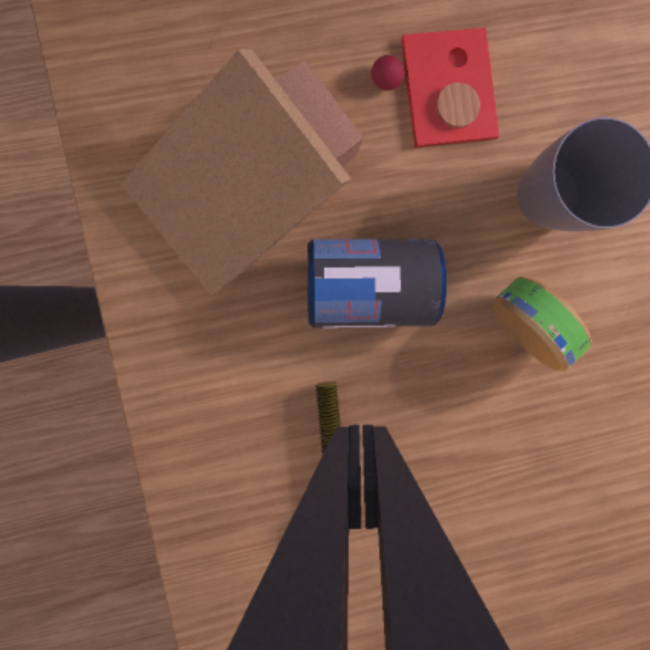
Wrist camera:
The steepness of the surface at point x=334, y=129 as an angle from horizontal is 0 degrees.
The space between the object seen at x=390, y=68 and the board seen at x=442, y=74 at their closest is 0.5 cm.
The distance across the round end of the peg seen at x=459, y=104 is 3.9 cm.
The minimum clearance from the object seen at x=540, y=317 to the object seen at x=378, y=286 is 5.1 cm.
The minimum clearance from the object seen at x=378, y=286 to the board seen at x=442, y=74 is 8.9 cm.
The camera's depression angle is 86 degrees.
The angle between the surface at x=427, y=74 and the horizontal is 0 degrees.
